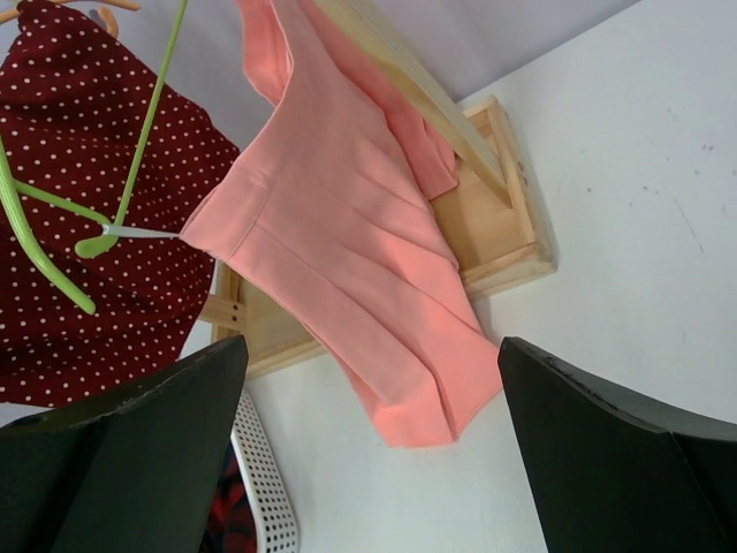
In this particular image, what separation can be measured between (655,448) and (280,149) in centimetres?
36.6

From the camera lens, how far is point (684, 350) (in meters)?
0.398

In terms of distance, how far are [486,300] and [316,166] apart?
0.251 meters

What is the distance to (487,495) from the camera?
0.461m

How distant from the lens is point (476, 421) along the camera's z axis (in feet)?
1.616

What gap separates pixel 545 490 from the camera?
116 mm

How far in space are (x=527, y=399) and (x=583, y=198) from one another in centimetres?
43.3

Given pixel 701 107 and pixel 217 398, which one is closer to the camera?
pixel 217 398

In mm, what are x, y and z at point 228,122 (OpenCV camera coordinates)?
(-230, -250, 711)

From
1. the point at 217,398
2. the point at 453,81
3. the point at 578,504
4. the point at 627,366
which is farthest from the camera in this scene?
the point at 453,81

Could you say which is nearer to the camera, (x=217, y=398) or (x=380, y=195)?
(x=217, y=398)

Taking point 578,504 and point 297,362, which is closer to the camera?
point 578,504

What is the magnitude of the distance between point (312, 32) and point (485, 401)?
1.331ft

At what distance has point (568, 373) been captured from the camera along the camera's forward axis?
0.361 feet

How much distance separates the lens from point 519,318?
499 mm

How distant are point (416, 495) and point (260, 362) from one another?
31.9cm

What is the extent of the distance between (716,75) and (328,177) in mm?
408

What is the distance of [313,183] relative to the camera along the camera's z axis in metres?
0.416

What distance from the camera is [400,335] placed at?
1.574ft

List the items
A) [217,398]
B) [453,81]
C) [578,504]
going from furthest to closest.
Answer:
[453,81], [217,398], [578,504]

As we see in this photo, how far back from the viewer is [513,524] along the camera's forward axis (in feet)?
1.436

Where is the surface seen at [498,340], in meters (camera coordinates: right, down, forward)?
(0.136, 0.066, 0.494)

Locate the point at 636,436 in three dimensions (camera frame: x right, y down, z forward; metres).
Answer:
(0.046, 0.027, 0.077)
